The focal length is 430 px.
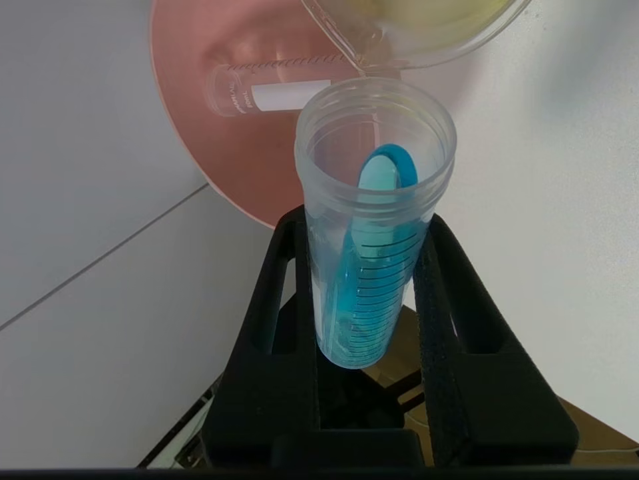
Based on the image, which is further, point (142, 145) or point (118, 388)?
point (118, 388)

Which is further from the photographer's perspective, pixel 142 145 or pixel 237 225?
pixel 237 225

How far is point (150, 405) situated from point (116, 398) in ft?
0.232

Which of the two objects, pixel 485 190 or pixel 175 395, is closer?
pixel 485 190

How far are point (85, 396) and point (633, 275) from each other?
0.457m

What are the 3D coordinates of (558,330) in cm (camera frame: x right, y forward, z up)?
(16.2, 28.7, -6.1)

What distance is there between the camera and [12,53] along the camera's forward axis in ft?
0.773

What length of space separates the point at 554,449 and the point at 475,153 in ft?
0.691

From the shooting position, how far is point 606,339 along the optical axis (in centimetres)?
26.8

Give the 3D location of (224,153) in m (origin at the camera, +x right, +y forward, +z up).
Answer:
(-0.062, 0.280, 0.057)

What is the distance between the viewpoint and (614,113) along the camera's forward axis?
195 mm

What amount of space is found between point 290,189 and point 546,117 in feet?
0.492

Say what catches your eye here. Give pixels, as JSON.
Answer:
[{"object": "blue-pigment tube", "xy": [369, 227]}]

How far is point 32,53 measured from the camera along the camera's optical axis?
24.5cm

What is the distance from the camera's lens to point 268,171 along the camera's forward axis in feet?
0.927

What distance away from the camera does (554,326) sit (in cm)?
28.8

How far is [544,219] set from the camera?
247 mm

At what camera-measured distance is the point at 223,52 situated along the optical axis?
0.260 m
